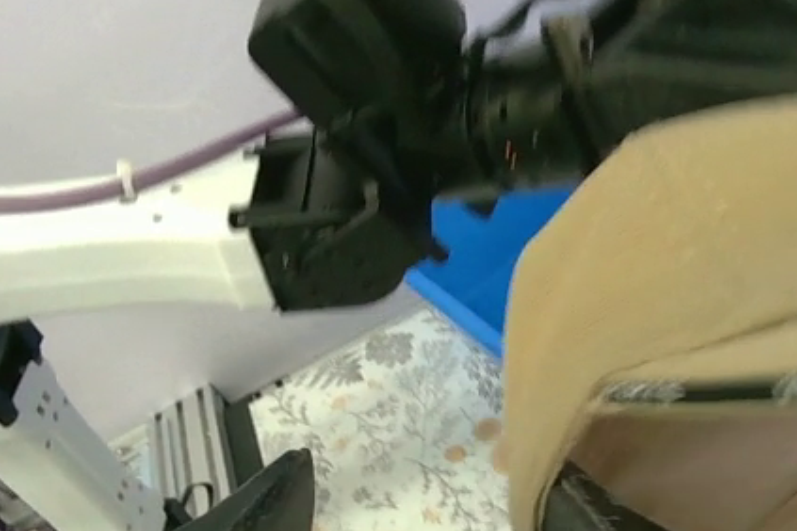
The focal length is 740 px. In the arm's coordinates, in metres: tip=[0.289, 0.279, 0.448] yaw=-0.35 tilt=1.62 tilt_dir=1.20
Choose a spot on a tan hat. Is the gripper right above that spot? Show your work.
Tan hat: pixel (722, 262)
Where the gripper would land: below the image
Error right in the image ≈ 0.061 m
Error up in the image ≈ -0.003 m
Image right, in the arm's axes = (cos(yaw), sin(yaw)) = (cos(-0.35), sin(-0.35)) = (0.939, -0.343)
Image up, in the arm's axes = (-sin(yaw), cos(yaw)) = (0.343, 0.939)
Move = error right × image right + error up × image up = 0.061 × (0.939, -0.343) + (-0.003) × (0.343, 0.939) = (0.056, -0.024) m
Target = tip + move = (0.289, 0.279) + (0.056, -0.024) = (0.345, 0.255) m
Length of the move = √(0.056² + (-0.024)²) = 0.061 m
Lined up (within 0.02 m)? 0.061 ≥ 0.02, so no
